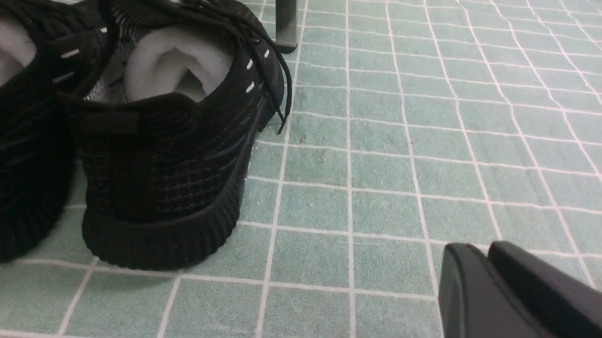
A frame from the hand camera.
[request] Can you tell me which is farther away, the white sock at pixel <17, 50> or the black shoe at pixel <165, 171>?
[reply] Of the pair the white sock at pixel <17, 50> and the black shoe at pixel <165, 171>, the one farther out is the white sock.
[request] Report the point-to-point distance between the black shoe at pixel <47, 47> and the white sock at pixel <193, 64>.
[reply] From the black shoe at pixel <47, 47> to the white sock at pixel <193, 64> it is 8.1 cm.
